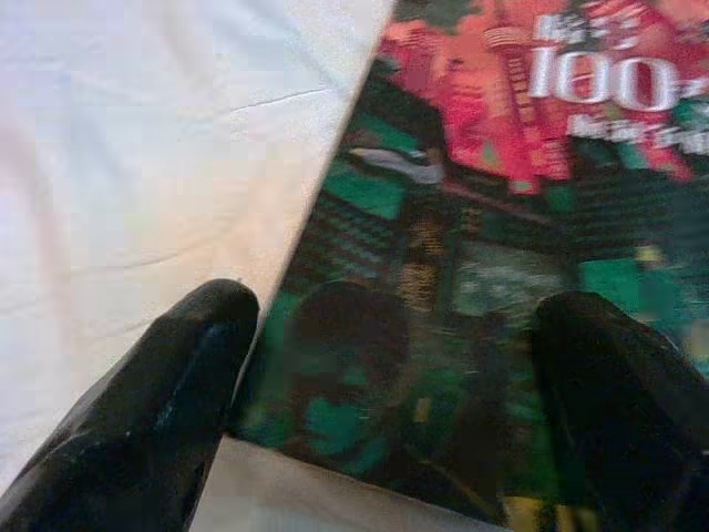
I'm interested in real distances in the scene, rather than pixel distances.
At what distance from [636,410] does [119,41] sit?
0.727ft

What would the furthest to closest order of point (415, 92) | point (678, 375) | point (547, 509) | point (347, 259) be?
1. point (415, 92)
2. point (347, 259)
3. point (547, 509)
4. point (678, 375)

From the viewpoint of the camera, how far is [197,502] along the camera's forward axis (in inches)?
3.02

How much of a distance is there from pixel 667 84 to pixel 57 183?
0.196 m

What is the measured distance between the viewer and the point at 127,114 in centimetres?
16.6

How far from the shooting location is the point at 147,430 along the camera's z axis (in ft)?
0.189

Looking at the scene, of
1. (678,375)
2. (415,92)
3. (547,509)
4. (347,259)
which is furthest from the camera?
(415,92)

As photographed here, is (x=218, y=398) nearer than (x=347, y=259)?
Yes

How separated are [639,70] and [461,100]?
5.8cm

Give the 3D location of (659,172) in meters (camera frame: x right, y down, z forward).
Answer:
(0.082, -0.026, 0.122)

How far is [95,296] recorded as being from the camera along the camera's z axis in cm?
12.6

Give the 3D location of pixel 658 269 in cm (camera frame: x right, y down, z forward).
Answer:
(7.2, 0.0, 10.7)

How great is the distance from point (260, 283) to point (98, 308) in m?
0.047

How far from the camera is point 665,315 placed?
10.0 centimetres

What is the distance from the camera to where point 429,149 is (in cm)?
12.6

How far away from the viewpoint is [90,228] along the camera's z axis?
13.9cm

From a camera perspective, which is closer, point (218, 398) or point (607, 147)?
point (218, 398)

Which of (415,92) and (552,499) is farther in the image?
(415,92)

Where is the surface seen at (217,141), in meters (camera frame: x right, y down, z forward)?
(-0.049, -0.044, 0.157)

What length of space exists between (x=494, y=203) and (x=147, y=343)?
0.087 metres

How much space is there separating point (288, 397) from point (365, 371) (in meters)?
0.017

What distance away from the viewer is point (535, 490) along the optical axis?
8.5 centimetres

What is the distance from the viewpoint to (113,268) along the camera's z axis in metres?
0.131
